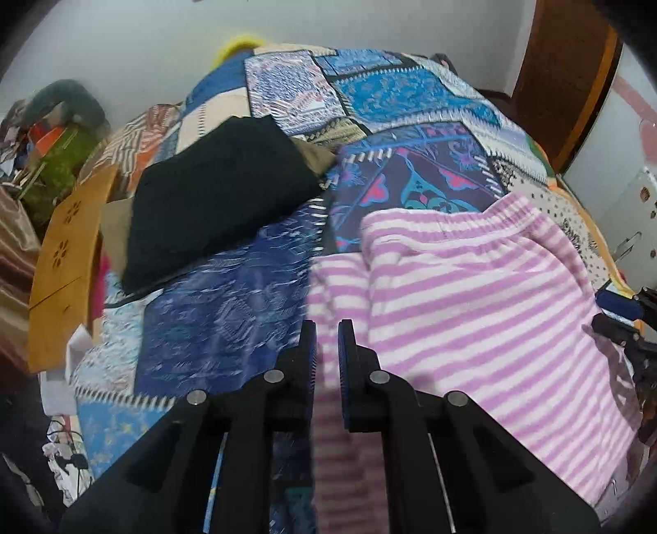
<question>What's farther from the viewpoint: the pants seen at (472, 312) or the bed seen at (230, 312)?
A. the pants
B. the bed</question>
<answer>B.</answer>
<question>the depth at the point at (425, 138)?
A. 3 inches
B. 10 inches
C. 6 inches</question>
<answer>B.</answer>
<question>depth of the point at (205, 268)
A. 4 inches
B. 19 inches
C. 38 inches
D. 9 inches</question>
<answer>D.</answer>
<question>From where this photo was taken, how far away is the point at (188, 209)?
A. 19 inches
B. 13 inches
C. 27 inches
D. 9 inches</question>
<answer>D.</answer>
<question>Compared with the point at (177, 195), is the point at (384, 56) farther from the camera?
A. No
B. Yes</question>
<answer>B.</answer>
<question>Figure out whether the point at (473, 107) or the point at (166, 385) is nearer the camera.
A. the point at (166, 385)
B. the point at (473, 107)</question>
<answer>A.</answer>
<question>Compute the norm of the vector from the pants seen at (472, 312) to the point at (425, 138).
A. 8 inches
B. 15 inches</question>
<answer>A.</answer>
